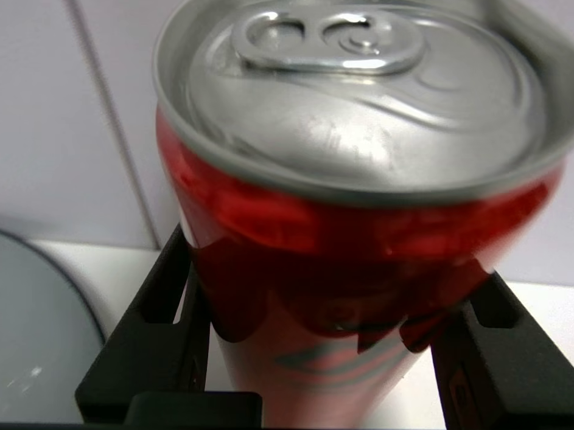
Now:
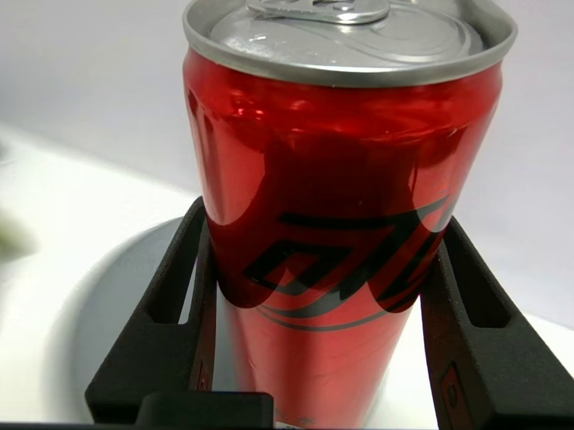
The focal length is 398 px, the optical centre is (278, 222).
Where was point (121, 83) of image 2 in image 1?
out of view
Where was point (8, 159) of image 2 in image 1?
out of view
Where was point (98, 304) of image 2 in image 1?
out of view
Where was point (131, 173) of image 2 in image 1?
out of view
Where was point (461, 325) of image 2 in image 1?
on the gripper
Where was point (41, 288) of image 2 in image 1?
out of view
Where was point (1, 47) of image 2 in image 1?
out of view
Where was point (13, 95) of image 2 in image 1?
out of view
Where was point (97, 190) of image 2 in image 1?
out of view
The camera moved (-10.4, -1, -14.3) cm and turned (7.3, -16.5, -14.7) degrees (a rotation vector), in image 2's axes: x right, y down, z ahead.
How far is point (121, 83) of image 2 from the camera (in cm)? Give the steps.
Match in image 1: out of view, so can't triangulate
Depth ≈ 35.4 cm
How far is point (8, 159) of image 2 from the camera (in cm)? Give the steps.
Match in image 1: out of view, so can't triangulate
Depth ≈ 47.5 cm
